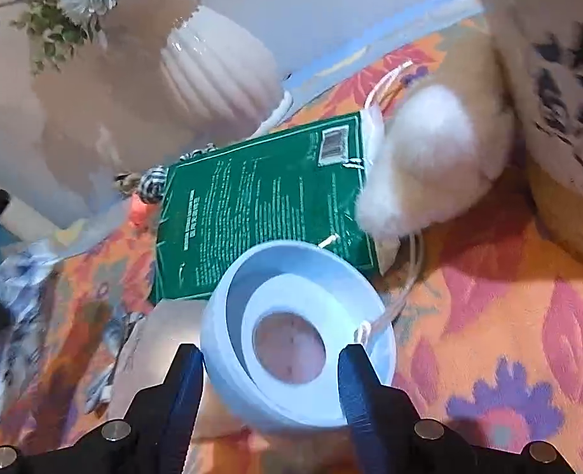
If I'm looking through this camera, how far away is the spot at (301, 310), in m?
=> about 0.141m
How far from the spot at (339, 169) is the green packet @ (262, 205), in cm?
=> about 4.1cm
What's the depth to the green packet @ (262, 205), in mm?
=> about 192mm
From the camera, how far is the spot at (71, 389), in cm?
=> about 25.6cm
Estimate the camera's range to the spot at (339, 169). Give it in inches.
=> about 7.1in
